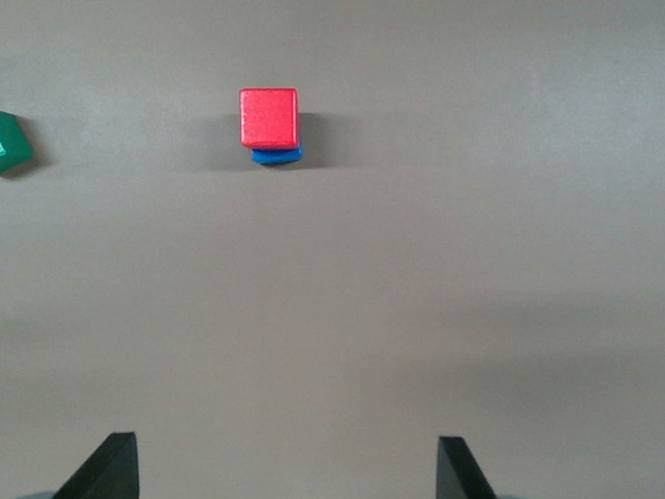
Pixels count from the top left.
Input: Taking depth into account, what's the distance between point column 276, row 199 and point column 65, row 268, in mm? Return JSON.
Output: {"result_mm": 246}
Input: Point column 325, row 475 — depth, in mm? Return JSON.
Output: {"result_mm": 594}
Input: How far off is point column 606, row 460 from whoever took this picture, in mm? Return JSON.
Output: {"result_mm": 601}
